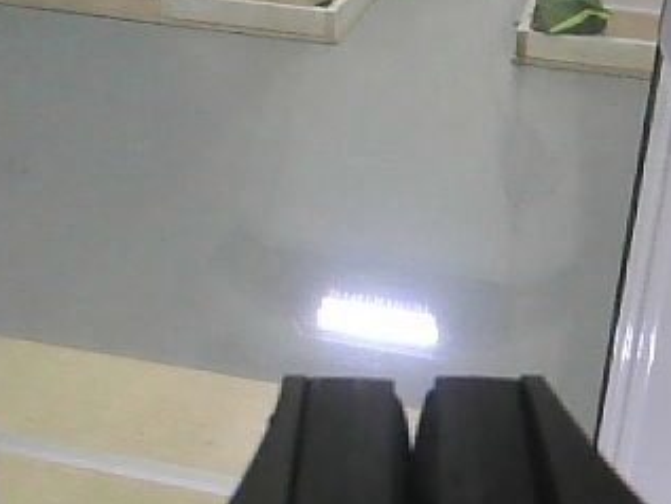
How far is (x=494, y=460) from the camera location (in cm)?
9.9

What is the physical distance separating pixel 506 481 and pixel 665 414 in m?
0.655

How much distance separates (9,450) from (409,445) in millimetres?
874

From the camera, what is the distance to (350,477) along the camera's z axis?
9.6cm

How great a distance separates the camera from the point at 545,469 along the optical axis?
9.6cm

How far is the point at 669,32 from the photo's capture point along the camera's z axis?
52.7cm

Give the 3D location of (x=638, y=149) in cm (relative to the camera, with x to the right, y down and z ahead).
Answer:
(19.0, -6.4, 64.4)

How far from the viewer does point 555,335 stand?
72.8 centimetres

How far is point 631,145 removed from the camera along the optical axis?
643mm

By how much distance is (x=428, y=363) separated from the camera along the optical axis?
77.3cm

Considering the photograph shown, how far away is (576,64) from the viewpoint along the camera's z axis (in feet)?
2.038

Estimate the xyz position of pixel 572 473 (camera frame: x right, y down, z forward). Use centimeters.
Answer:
(2.1, 2.0, 9.4)

